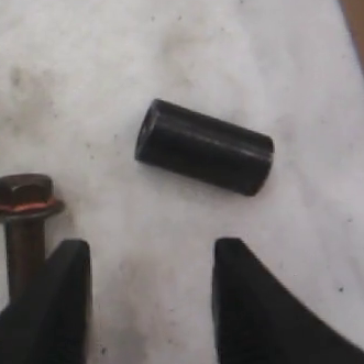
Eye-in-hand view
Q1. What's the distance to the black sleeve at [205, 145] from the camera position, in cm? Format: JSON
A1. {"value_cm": 13.7}

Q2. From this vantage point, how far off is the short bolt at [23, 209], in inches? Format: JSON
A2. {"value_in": 5.1}

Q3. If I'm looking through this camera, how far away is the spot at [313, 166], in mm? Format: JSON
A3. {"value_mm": 160}

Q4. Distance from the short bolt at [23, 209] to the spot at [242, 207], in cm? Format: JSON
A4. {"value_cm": 6.2}

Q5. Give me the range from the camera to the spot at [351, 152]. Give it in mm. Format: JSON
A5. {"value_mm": 162}

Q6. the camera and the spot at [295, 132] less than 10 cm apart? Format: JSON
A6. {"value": false}

